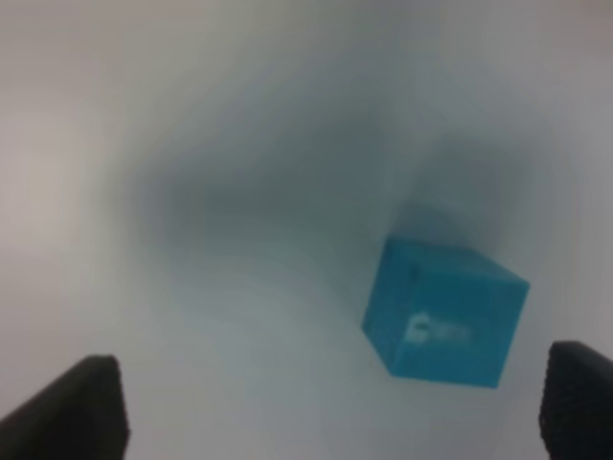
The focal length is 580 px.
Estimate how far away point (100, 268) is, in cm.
20.6
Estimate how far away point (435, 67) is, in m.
0.21
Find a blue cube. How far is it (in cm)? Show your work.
Location: (445, 321)
Opposite edges: (370, 294), (513, 335)
Apparent size = sqrt((513 - 370)^2 + (335 - 294)^2) = 149 px
Actual size: about 5.3 cm
Depth = focal length * actual size / apparent size = 580 * 5.3 / 149 = 20.6 cm
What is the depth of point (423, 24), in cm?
20.8
